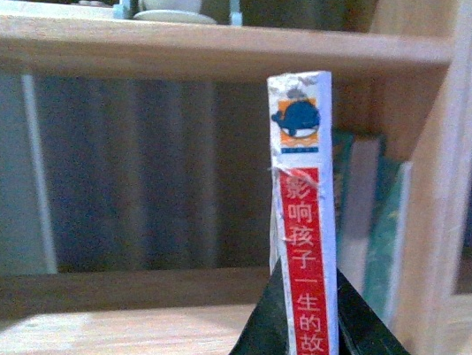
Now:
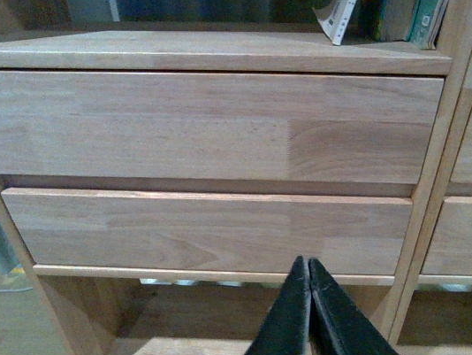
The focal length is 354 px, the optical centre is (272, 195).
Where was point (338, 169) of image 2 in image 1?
out of view
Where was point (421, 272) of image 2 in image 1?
out of view
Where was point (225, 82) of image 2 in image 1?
out of view
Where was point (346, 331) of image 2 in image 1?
on the gripper
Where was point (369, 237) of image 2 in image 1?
out of view
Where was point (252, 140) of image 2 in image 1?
out of view
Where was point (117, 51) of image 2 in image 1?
out of view
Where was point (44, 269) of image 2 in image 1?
out of view
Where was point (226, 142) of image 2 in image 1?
out of view
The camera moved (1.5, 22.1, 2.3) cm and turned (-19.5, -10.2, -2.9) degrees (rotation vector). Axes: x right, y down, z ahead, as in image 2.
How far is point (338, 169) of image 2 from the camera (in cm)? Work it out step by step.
In image 1: out of view, so can't triangulate
Estimated depth ≈ 43.5 cm
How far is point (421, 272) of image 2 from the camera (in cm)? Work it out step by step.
In image 1: out of view, so can't triangulate
Estimated depth ≈ 53.0 cm
